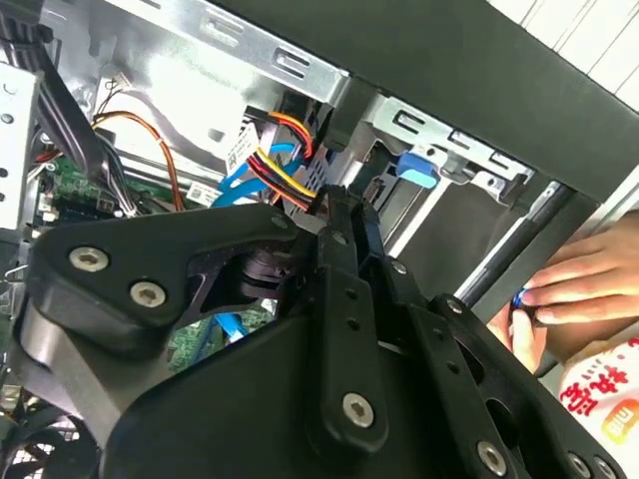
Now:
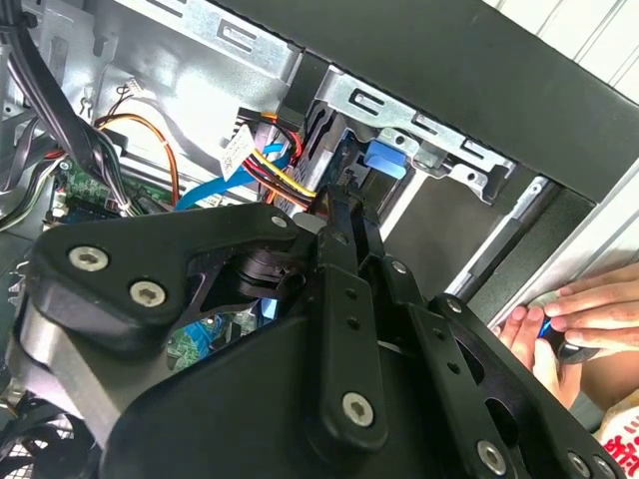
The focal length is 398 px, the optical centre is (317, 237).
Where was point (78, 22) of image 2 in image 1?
[71, 20]
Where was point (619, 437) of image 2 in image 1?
[577, 384]
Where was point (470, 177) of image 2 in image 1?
[490, 182]
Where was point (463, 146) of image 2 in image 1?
[491, 158]
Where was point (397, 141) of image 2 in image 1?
[428, 153]
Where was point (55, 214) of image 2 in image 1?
[45, 217]
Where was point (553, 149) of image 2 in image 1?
[570, 159]
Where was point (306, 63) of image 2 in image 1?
[354, 87]
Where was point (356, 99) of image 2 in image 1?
[400, 119]
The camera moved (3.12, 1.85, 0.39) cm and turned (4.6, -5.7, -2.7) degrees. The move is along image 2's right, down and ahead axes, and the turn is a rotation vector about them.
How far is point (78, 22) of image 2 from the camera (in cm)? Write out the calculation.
Match in image 1: (71, 20)
Lens distortion: small
Corrected for the turn = (71, 20) rotated by (-4.6, 5.7, 2.7) degrees = (139, 60)
Disparity in x = 139 - 78 = 61 px
Pixels from centre = 139 - 317 = -178 px
Depth = (focal length · move right - pixels from centre · move ahead) / disparity = (398 · 3.12 - (-178) · 0.39) / 61 = (1241.76 - (-69.42)) / 61 = 1311.18 / 61 = 21.5 cm
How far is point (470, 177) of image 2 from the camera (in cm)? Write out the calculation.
Match in image 1: (490, 182)
Lens distortion: small
Corrected for the turn = (490, 182) rotated by (-4.6, 5.7, 2.7) degrees = (540, 222)
Disparity in x = 540 - 470 = 70 px
Pixels from centre = 540 - 317 = 223 px
Depth = (focal length · move right - pixels from centre · move ahead) / disparity = (398 · 3.12 - 223 · 0.39) / 70 = (1241.76 - 86.97) / 70 = 1154.79 / 70 = 16.5 cm
